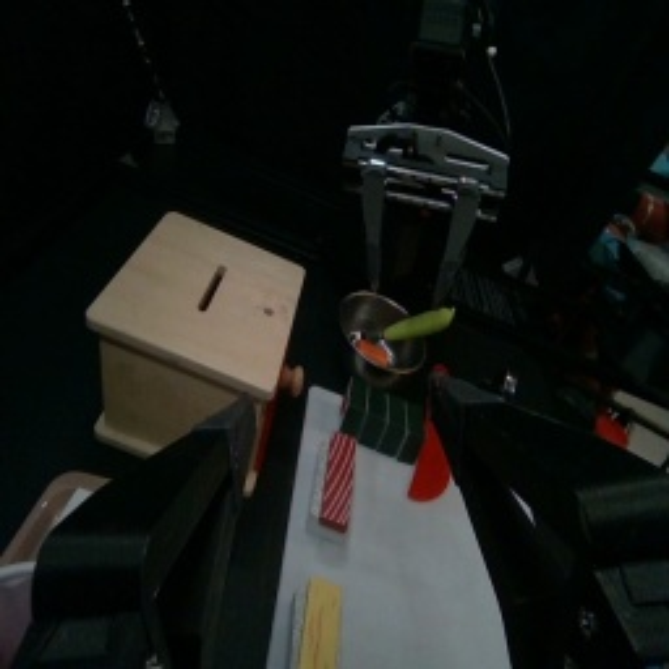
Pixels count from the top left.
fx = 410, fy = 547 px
What's the distance to the slotted box at <194, 320> from the camera position, in mm? Roughly is fine. Spell it out.
three hundred forty-nine millimetres

Less than 200 millimetres between the lens and point <205, 343>? (Y/N)
N

Please identify which of point <390, 450> and point <215, 372> is nearest the camera.
point <215, 372>

What distance is point <45, 312> from the camera at, in mm? Roughly is fine. Spell it out.
four hundred fifty-two millimetres

distance from point <432, 578> to the slotted box at <194, 320>, in mm? Roughly is fine. Spell it out.
two hundred eighty-eight millimetres

How far into the scene is point <432, 578>, counting from the camera, in mm? Roughly is fine. Spell it out.
three hundred ninety-five millimetres

